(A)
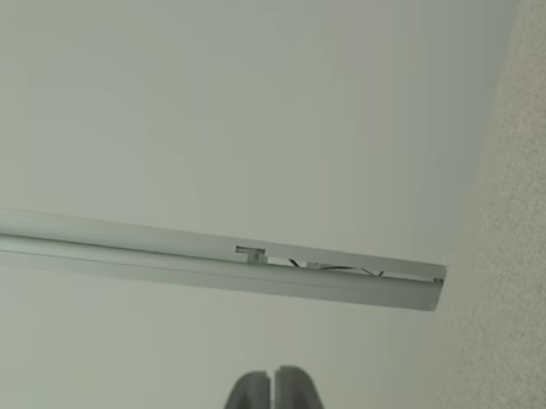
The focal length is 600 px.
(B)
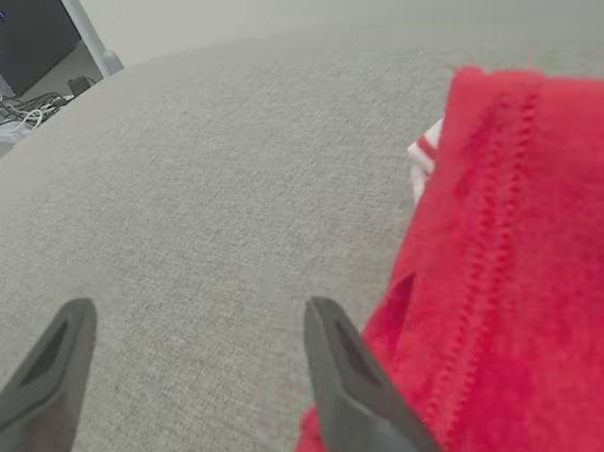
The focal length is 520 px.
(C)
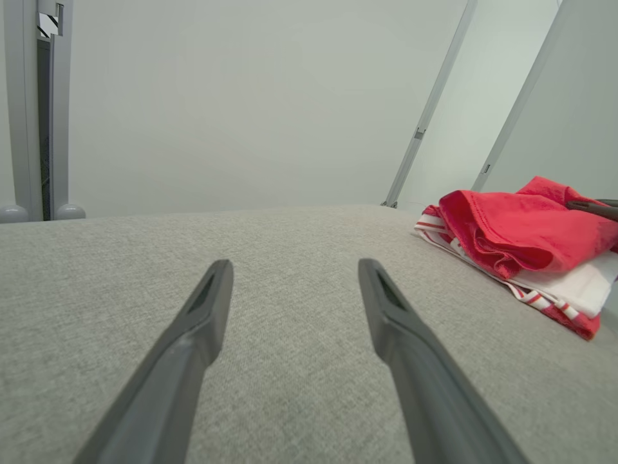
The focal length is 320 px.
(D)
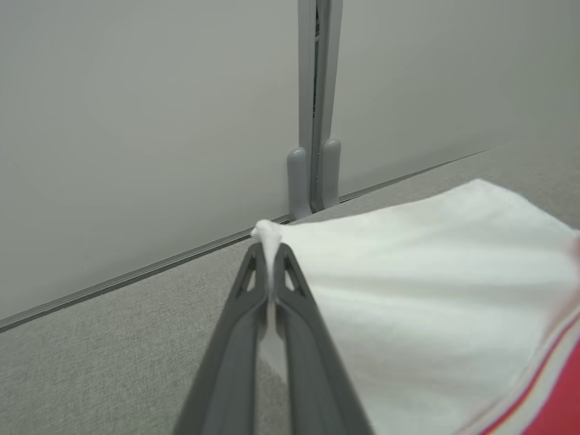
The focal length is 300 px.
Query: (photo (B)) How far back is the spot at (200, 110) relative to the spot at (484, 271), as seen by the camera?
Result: About 22.3 centimetres.
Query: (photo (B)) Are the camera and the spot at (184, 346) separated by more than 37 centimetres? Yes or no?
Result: No.
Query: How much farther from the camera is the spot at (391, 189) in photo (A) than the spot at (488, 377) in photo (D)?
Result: 56.7 centimetres.
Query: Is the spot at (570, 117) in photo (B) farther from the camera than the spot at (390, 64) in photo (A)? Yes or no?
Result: No.
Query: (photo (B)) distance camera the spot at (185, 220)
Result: About 24.2 centimetres.
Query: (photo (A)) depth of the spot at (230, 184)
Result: About 71.8 centimetres.
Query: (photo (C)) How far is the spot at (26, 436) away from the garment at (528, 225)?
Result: About 39.8 centimetres.
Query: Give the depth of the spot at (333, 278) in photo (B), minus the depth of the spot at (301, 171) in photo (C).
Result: -60.1 centimetres.
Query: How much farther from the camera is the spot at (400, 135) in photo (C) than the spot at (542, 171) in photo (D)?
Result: 68.2 centimetres.
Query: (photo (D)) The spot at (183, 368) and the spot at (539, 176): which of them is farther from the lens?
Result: The spot at (539, 176).
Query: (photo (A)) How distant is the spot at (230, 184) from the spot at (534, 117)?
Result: About 42.0 centimetres.
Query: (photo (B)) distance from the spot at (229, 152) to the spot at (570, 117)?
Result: About 18.8 centimetres.
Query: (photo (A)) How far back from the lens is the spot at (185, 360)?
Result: About 76.3 centimetres.
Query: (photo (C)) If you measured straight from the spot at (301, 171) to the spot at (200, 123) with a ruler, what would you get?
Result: About 28.7 centimetres.
